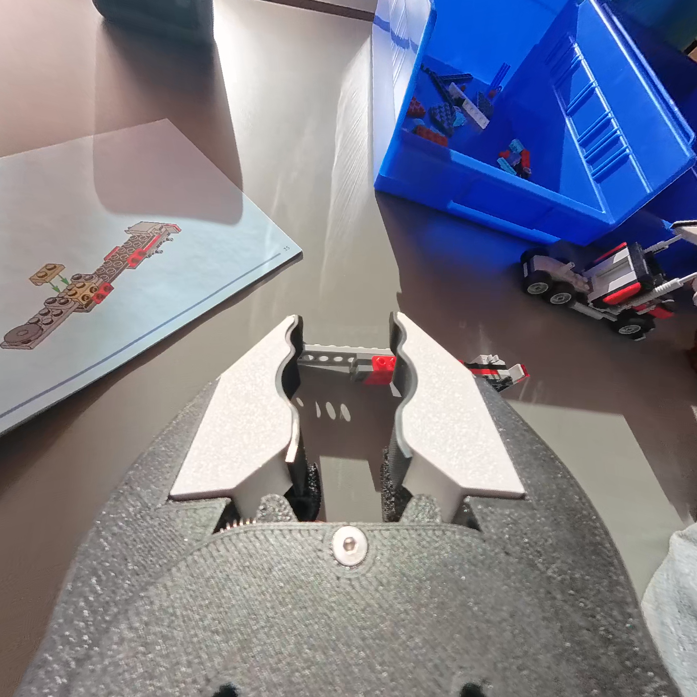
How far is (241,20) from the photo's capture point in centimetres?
26.3

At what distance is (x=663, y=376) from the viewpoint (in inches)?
10.71

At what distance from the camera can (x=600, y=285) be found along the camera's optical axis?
24.4 centimetres

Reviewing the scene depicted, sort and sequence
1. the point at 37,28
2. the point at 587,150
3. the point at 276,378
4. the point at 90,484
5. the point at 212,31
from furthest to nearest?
the point at 587,150
the point at 212,31
the point at 37,28
the point at 90,484
the point at 276,378

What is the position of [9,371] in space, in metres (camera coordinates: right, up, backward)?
(-0.135, -0.009, -0.117)

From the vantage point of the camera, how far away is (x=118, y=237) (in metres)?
0.153

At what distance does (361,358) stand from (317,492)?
0.225 ft

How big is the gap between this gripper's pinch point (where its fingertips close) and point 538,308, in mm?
189

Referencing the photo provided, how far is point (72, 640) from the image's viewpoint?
43 mm

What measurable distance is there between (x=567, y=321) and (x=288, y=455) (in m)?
0.282

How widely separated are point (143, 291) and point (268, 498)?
0.136 meters

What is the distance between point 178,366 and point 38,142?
0.149m

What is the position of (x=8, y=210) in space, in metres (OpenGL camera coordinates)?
(-0.163, 0.067, -0.140)

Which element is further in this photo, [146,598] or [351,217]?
[351,217]

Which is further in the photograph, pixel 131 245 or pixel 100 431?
pixel 131 245

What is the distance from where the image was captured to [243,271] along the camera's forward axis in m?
0.170

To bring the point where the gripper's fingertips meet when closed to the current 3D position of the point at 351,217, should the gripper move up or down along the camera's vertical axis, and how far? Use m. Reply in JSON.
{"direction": "up", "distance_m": 0.081}

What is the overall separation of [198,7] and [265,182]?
13.5 cm

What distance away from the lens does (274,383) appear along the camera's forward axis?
0.301 ft

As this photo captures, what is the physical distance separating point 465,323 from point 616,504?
0.514 feet

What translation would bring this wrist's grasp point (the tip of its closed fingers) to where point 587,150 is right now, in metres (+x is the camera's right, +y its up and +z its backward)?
(0.219, 0.165, -0.116)

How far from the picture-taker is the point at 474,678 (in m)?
0.038

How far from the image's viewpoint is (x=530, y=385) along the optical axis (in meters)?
0.213

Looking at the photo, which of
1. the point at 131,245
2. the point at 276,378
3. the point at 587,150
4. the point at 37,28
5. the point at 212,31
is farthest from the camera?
the point at 587,150

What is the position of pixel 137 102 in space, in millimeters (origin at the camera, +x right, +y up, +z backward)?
(-138, 160, -191)

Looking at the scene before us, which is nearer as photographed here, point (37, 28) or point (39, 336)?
point (39, 336)

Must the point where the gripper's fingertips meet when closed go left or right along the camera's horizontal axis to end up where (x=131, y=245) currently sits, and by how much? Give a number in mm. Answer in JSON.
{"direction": "left", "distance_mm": 115}
